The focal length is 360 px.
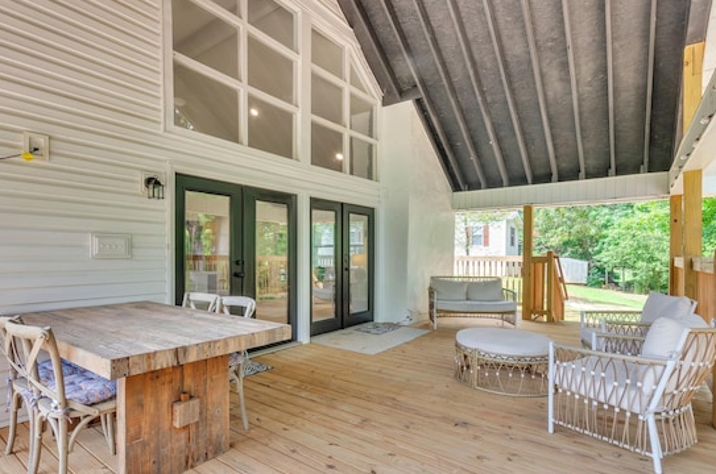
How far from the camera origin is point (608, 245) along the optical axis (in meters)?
13.5

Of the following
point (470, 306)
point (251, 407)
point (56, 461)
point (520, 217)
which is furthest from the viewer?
point (520, 217)

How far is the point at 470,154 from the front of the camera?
7.42 meters

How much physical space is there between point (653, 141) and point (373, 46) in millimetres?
4863

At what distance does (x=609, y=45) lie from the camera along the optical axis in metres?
5.29

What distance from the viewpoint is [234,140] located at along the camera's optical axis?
14.0ft

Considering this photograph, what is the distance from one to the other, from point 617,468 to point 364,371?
87.2 inches

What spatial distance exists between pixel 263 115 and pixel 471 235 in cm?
1277

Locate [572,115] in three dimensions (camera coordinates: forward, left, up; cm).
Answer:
(643, -356, 203)

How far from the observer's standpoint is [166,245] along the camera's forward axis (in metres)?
3.46

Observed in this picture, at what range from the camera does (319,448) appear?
2.31 m

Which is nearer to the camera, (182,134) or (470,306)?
(182,134)

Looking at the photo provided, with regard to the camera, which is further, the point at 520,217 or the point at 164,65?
the point at 520,217

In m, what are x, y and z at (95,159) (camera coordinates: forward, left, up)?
(2.97, 2.24, 0.66)

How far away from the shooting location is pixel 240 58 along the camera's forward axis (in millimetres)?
4399

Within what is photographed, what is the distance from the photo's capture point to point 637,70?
568 cm

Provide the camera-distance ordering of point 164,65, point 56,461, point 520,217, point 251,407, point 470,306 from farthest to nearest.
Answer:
1. point 520,217
2. point 470,306
3. point 164,65
4. point 251,407
5. point 56,461

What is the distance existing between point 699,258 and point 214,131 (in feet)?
17.1

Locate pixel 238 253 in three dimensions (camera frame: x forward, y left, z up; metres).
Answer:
(4.26, 1.45, -0.20)

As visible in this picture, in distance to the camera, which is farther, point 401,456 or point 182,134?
point 182,134

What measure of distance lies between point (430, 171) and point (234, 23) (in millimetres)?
4294

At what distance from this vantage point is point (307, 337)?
198 inches

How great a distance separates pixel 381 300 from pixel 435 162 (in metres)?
3.00
